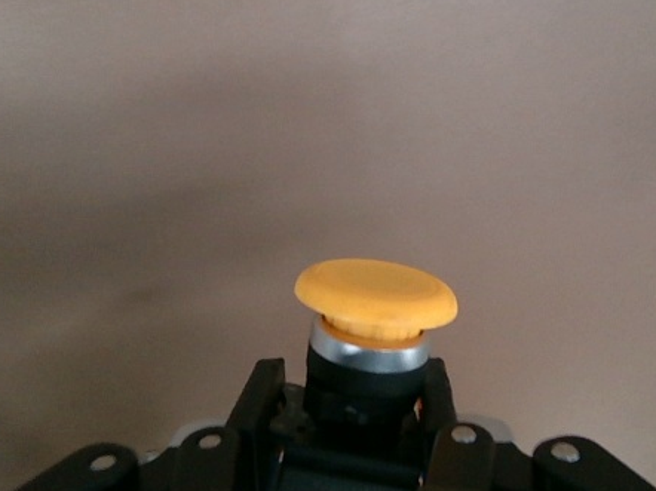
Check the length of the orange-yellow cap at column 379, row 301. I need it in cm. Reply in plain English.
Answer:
The overall length of the orange-yellow cap at column 379, row 301 works out to 3.9 cm.
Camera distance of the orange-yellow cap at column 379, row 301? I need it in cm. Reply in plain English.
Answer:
The range from the camera to the orange-yellow cap at column 379, row 301 is 13.6 cm.
